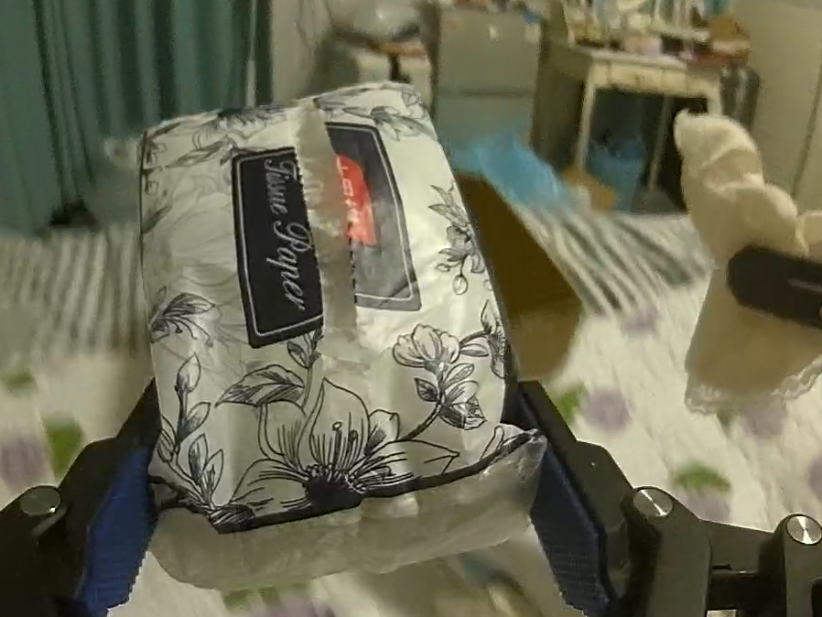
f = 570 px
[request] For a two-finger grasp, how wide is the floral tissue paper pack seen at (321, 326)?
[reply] Something like 0.067 metres.
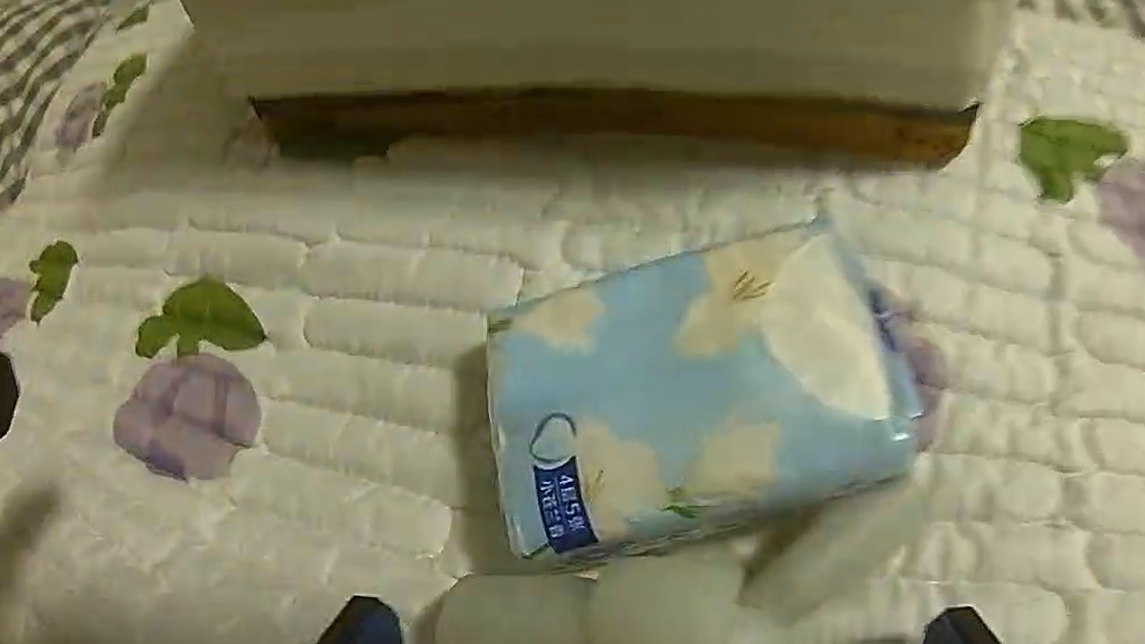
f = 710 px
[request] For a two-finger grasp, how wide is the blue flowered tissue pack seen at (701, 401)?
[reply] Something like 0.071 metres.
